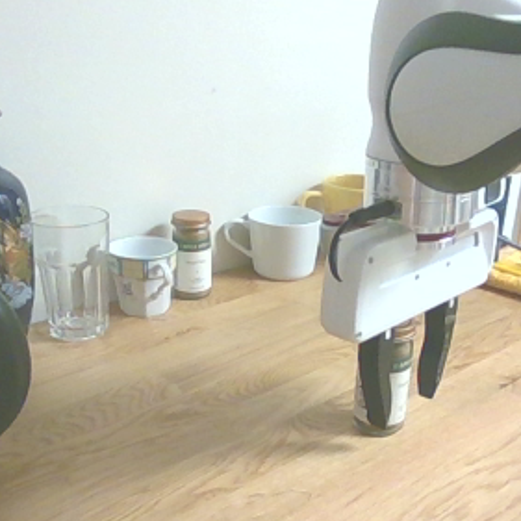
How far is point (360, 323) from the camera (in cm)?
53.6
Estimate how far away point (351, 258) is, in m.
0.519
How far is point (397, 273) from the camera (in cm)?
55.3
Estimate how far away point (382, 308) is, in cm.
55.1
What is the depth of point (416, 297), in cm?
58.0
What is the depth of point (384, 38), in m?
0.506
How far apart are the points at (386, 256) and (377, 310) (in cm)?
4.1
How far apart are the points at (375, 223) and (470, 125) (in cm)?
15.6
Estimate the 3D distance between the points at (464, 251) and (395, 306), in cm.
9.7
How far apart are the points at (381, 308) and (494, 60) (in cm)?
21.7
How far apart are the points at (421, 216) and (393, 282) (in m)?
0.054
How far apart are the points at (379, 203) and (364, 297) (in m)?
0.074
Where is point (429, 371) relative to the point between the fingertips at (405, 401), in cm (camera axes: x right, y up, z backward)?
2.5, 2.6, -1.6
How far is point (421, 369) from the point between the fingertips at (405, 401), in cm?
4.0
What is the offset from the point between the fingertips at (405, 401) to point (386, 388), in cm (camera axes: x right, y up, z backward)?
-2.3, 1.6, 4.9
